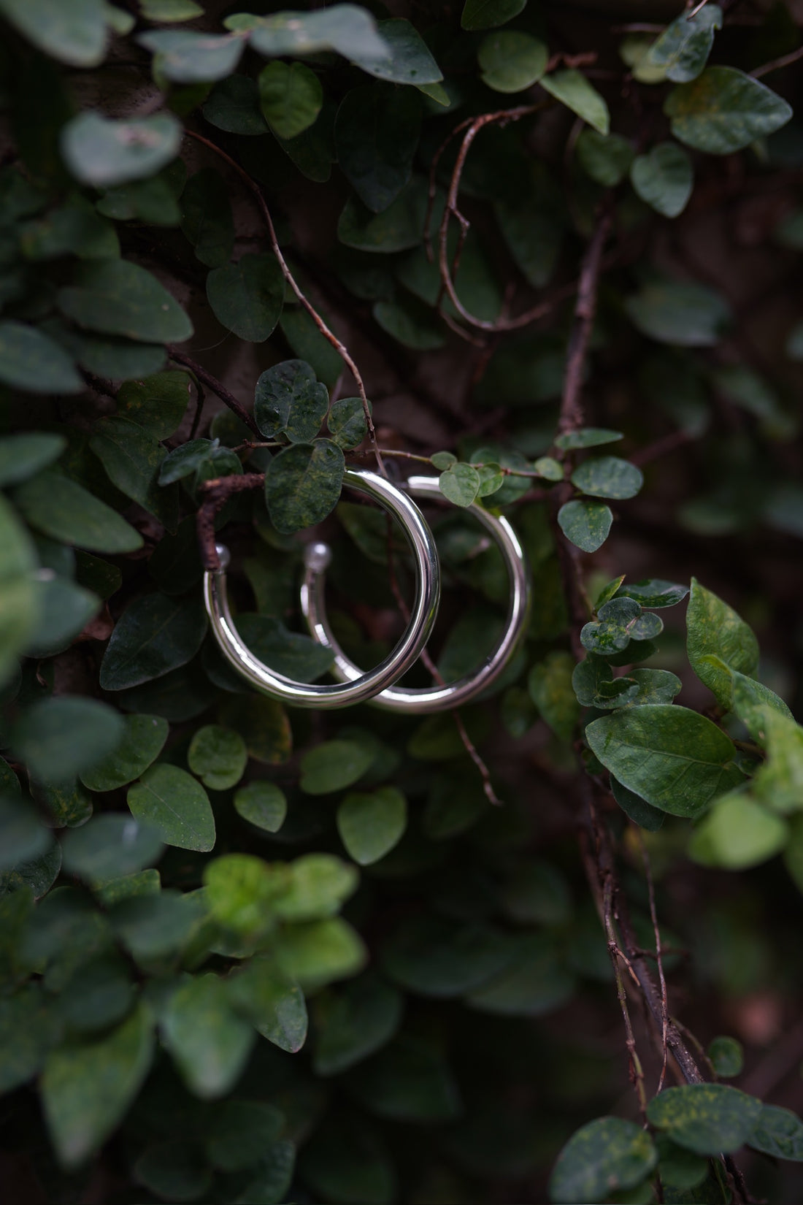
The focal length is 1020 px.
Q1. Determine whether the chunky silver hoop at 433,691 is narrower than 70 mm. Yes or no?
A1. yes

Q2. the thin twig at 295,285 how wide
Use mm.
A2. 1 mm

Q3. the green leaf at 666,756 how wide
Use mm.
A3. 13 mm

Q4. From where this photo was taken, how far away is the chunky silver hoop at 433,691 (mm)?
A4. 149 mm

